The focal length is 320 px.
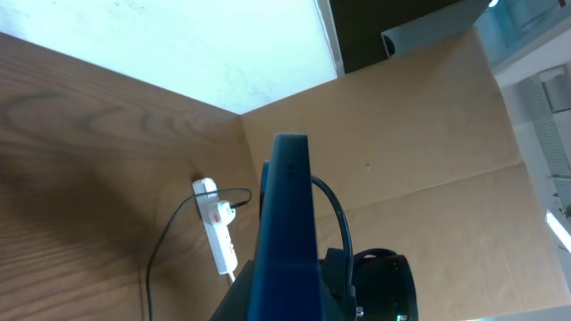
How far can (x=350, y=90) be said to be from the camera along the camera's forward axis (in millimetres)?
1004

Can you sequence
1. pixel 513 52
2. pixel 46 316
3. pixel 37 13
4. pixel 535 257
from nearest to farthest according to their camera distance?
pixel 46 316 → pixel 37 13 → pixel 535 257 → pixel 513 52

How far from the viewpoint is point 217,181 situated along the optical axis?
2.668ft

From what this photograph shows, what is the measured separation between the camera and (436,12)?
980mm

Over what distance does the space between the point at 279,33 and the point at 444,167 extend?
63.2 cm

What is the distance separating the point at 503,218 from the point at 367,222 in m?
0.370

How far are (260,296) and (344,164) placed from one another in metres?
0.971

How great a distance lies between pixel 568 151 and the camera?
8.367 ft

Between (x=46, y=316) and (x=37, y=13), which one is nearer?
(x=46, y=316)

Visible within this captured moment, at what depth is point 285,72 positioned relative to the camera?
82.7 centimetres

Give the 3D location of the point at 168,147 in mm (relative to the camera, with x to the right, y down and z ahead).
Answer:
(-237, -27, 646)

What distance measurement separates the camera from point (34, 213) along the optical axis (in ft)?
1.154

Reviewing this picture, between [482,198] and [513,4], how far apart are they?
8.981ft

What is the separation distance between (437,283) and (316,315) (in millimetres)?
1042

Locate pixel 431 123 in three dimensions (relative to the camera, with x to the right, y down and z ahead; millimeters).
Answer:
(425, -108, 938)

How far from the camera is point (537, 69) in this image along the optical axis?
2.610 m

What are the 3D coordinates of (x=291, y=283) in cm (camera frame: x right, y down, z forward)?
(0.1, 2.6, 6.6)

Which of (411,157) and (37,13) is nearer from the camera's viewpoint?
(37,13)

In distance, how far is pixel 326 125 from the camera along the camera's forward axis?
1030mm

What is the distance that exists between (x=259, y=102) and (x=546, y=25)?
221.9 centimetres

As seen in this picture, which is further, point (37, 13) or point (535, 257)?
point (535, 257)

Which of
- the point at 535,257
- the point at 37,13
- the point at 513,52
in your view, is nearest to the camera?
the point at 37,13

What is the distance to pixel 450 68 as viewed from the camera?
920 millimetres
